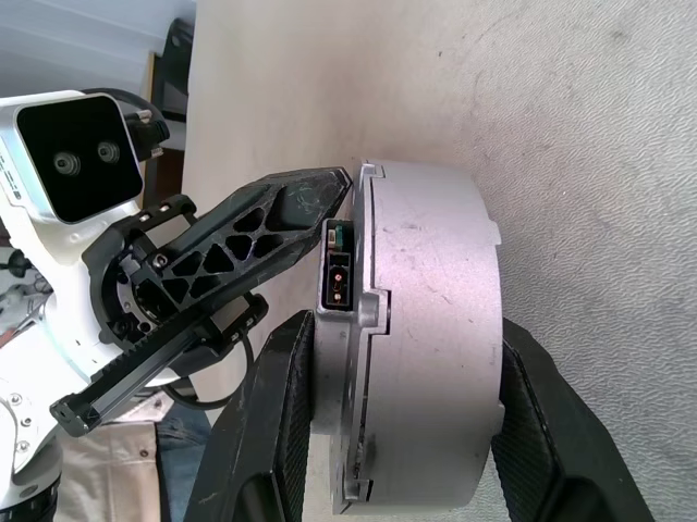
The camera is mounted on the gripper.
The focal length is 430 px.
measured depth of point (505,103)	0.13 metres.
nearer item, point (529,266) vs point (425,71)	Point (529,266).
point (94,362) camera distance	0.19 metres.
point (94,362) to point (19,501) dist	0.12 metres.
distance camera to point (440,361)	0.07 metres.
